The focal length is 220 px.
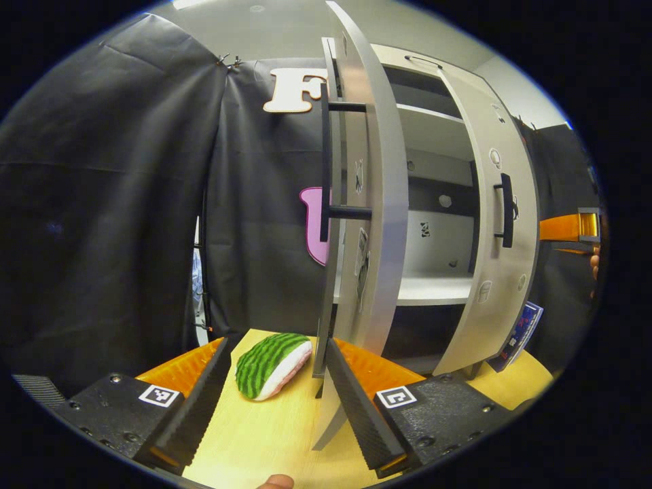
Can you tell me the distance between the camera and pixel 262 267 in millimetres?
745

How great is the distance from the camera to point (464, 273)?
2.053 ft

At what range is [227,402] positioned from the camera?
33.6 cm

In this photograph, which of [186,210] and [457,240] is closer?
[186,210]

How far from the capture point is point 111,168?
27.4 cm

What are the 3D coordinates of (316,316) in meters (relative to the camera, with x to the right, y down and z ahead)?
(-0.026, 0.303, 0.765)

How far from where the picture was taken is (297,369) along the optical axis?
0.46 metres

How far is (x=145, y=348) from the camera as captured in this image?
377 millimetres

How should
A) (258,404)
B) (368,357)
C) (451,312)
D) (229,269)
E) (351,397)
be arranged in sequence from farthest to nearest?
(229,269)
(451,312)
(258,404)
(368,357)
(351,397)

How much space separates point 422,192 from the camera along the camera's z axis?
63.1 cm

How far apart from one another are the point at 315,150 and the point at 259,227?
0.37 meters

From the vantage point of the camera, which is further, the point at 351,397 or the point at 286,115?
the point at 286,115

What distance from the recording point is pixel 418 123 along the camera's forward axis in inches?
17.31

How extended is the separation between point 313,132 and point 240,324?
85.8 cm

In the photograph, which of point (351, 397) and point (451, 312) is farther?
point (451, 312)

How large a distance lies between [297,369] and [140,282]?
47.2cm

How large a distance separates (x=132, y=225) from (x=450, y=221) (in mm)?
910

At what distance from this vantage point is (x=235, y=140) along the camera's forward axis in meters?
0.66

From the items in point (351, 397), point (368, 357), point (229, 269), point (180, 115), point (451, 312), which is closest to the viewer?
point (351, 397)

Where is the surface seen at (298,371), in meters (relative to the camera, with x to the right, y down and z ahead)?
(-0.057, 0.391, 0.497)

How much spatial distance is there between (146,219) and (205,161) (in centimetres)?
31.1

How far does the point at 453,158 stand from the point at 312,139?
20.00 inches

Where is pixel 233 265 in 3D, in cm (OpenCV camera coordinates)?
(-31.6, 8.5, 69.9)
